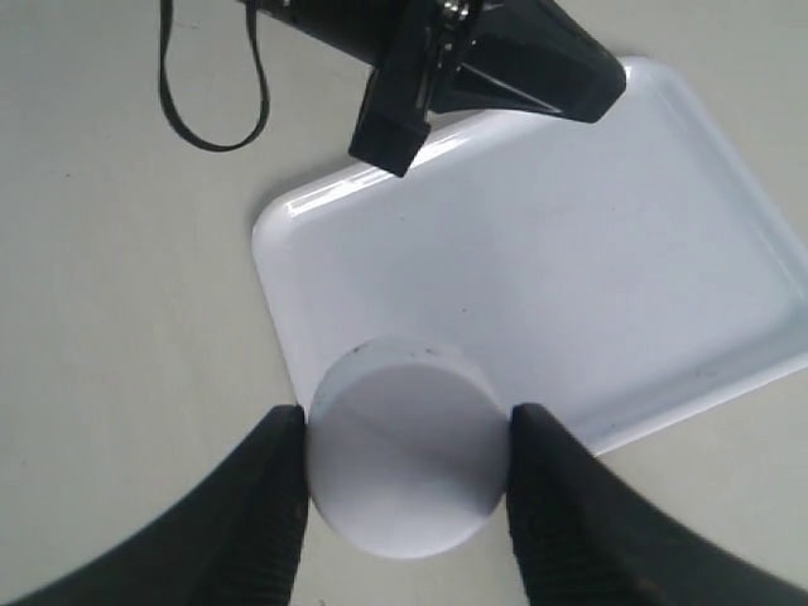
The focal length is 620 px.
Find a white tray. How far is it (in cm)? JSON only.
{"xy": [610, 264], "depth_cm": 33.7}
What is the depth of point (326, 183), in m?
0.378
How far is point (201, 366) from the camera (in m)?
0.347
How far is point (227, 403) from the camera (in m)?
0.337
